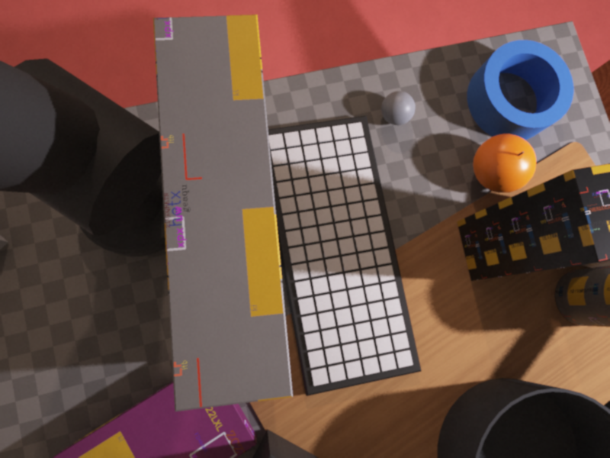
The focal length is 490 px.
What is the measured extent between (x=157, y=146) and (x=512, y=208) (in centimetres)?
32.4

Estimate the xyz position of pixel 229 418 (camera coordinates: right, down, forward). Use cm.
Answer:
(-7.5, 18.9, 48.5)

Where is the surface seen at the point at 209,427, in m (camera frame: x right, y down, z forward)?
(-0.095, 0.197, 0.482)

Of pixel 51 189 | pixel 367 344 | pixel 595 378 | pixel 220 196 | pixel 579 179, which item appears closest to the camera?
pixel 220 196

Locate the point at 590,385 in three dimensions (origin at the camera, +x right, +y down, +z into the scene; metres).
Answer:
(0.332, 0.182, 0.564)

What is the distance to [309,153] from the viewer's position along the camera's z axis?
559 millimetres

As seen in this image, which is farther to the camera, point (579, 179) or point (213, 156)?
point (579, 179)

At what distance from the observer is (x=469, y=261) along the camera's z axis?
56.6cm

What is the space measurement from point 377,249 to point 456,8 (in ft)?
4.46

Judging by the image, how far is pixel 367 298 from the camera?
53.9 centimetres

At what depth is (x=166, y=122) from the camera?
0.848 feet

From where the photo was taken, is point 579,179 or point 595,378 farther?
point 595,378

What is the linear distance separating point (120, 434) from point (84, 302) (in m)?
0.14

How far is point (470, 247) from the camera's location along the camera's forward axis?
55.6 centimetres

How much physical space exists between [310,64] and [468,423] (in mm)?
1260

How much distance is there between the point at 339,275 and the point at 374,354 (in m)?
0.09

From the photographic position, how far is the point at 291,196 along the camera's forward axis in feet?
1.81

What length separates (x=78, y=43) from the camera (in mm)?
1453

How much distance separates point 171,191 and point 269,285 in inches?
2.78

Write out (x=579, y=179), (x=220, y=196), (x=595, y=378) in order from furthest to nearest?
(x=595, y=378), (x=579, y=179), (x=220, y=196)

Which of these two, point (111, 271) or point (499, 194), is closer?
point (111, 271)

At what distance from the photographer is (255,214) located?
0.26 m

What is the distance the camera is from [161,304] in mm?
534
